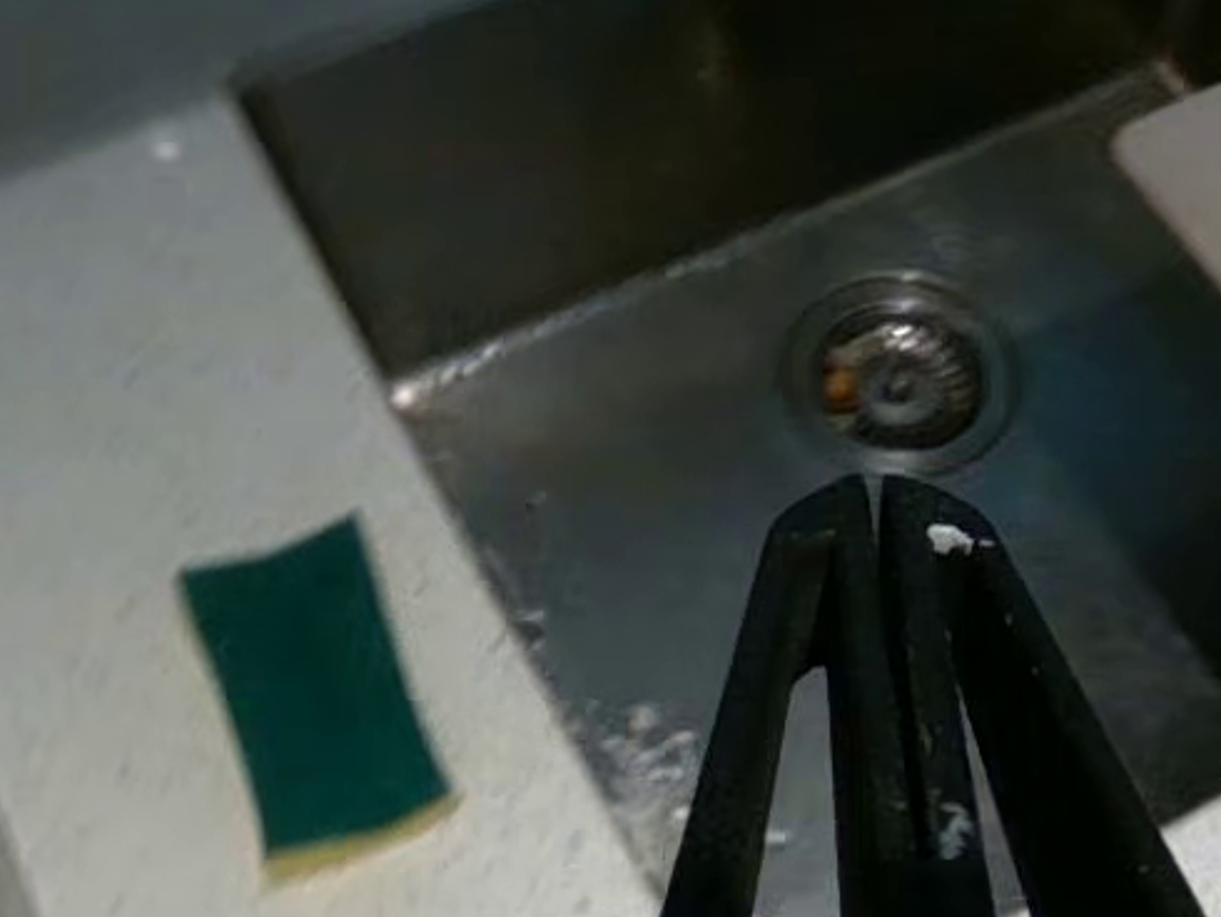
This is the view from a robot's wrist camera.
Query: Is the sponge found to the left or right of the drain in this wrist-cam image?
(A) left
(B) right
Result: A
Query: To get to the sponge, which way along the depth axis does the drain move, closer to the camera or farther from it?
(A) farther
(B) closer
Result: B
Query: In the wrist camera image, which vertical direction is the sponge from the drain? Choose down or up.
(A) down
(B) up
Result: A
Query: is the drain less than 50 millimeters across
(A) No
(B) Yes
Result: A
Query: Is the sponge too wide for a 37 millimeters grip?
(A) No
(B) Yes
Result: B
